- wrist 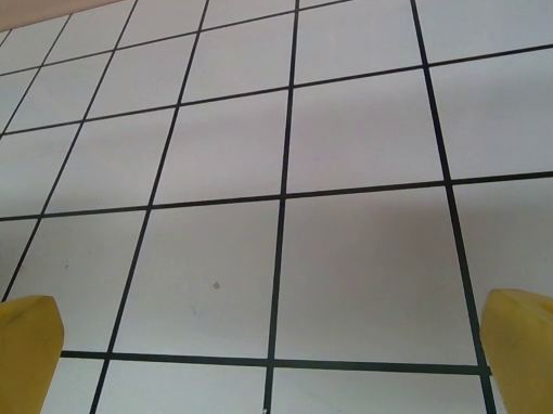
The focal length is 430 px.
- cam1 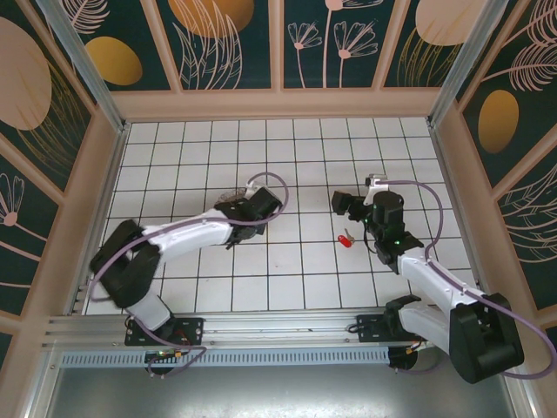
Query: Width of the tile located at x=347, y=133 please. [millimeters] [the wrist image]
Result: 94
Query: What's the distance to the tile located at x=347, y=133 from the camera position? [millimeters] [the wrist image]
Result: 292
